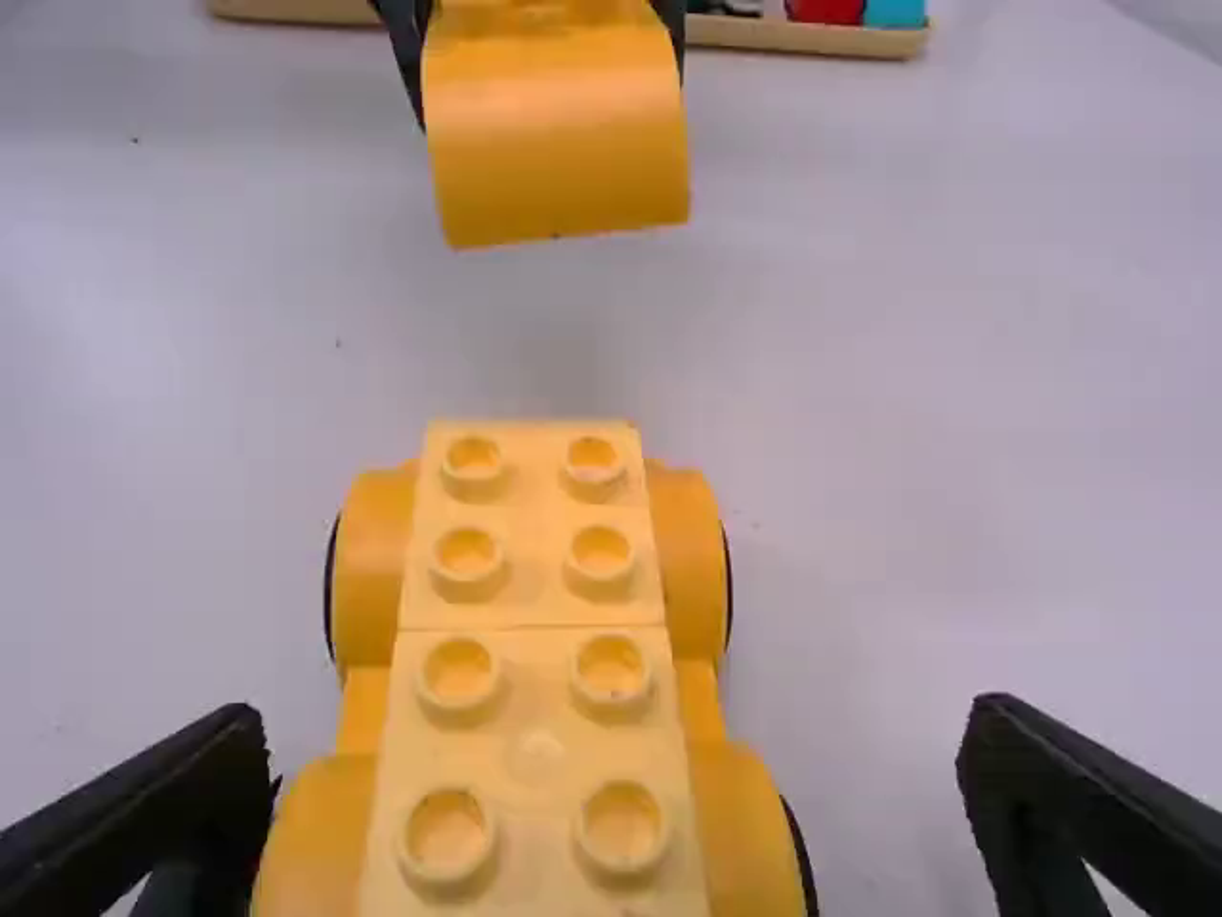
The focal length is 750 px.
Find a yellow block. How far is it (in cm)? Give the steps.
Position in the image: (554, 106)
Edges: (428, 127), (680, 100)
Size in pixels = √((680 − 428)² + (127 − 100)²) = 253 px
True size ≈ 3.1 cm
Depth = focal length × true size ÷ size in pixels = 750 × 3.1 ÷ 253 = 9.2 cm
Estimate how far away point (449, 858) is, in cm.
7.1
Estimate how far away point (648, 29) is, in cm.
9.7
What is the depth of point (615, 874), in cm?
6.9
